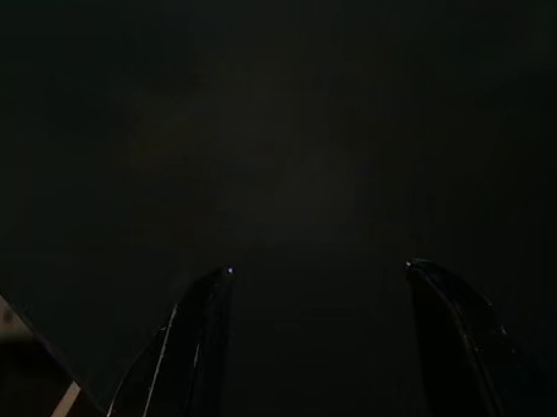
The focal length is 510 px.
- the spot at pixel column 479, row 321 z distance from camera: 3 in
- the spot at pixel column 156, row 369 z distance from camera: 3 in
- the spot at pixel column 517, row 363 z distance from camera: 3 in
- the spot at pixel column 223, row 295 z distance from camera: 4 in
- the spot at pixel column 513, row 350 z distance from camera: 3 in
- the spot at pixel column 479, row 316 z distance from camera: 3 in
